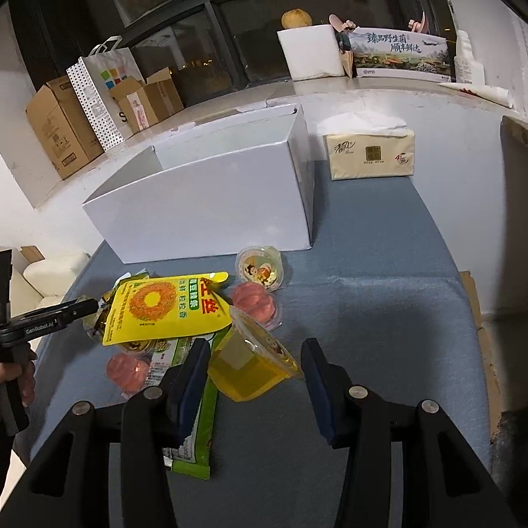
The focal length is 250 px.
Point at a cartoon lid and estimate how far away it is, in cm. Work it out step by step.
Pixel: (262, 270)
Edges: (235, 270), (283, 268)
Size in the image = sqrt((283 - 235)**2 + (270 - 268)**2) = 48 px
Physical size ~ 4.6 cm
Depth = focal length * physical size / size in the image = 250 * 4.6 / 48 = 24.0 cm
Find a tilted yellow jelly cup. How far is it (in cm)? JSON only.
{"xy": [250, 366], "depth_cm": 10.3}
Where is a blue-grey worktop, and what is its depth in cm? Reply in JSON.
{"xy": [380, 293], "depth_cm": 19.9}
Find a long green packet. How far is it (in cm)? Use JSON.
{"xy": [204, 426], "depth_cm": 15.7}
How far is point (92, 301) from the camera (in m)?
0.252
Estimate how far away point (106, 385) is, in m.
0.212
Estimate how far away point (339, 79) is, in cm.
44.5
